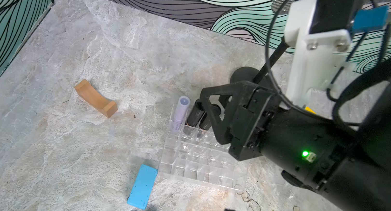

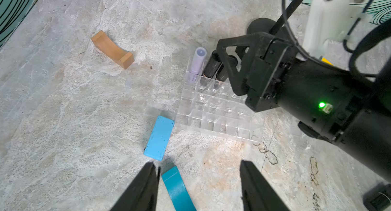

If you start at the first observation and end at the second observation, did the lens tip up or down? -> down
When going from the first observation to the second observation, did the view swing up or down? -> down
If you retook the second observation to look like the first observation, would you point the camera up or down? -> up
